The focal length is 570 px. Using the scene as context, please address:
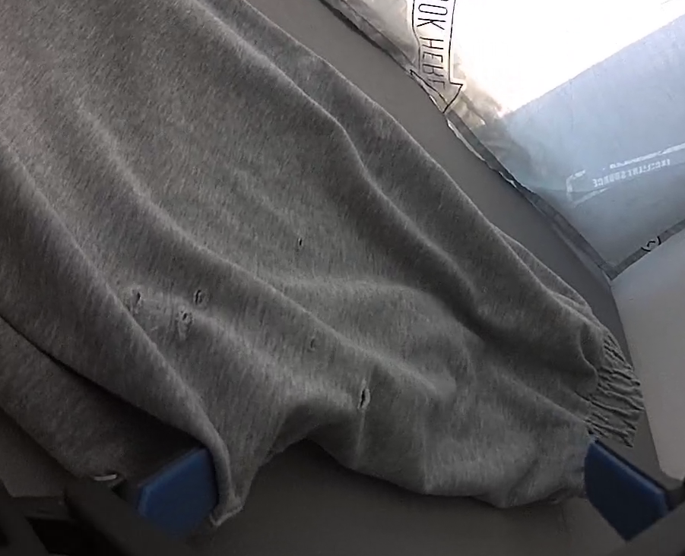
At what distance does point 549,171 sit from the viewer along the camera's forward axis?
0.56 metres

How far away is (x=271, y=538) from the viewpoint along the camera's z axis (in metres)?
0.18

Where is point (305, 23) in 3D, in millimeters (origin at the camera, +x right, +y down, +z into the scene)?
(-31, -188, 389)

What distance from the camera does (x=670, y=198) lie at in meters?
0.58

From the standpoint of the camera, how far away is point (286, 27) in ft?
1.20

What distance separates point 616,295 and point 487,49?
0.36m

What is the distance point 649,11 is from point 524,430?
1.307ft

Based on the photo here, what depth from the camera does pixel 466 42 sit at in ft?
1.59

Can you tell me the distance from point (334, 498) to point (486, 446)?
100 millimetres

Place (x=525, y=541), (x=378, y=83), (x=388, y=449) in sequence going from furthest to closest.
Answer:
(x=378, y=83) → (x=525, y=541) → (x=388, y=449)

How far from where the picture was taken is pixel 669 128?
19.59 inches

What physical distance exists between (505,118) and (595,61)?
10.8cm

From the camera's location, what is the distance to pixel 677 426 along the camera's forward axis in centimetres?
52.7

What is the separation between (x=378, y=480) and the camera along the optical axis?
0.778ft

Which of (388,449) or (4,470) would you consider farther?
(388,449)

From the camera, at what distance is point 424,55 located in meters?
0.48

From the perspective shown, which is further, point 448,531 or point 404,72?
point 404,72

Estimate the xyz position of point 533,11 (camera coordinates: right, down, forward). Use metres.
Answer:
(0.165, -0.244, 0.450)

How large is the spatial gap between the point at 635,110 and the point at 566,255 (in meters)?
0.18

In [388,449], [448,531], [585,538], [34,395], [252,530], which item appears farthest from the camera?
[585,538]

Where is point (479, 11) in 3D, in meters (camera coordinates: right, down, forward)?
(0.117, -0.242, 0.461)

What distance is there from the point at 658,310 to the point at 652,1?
14.46 inches
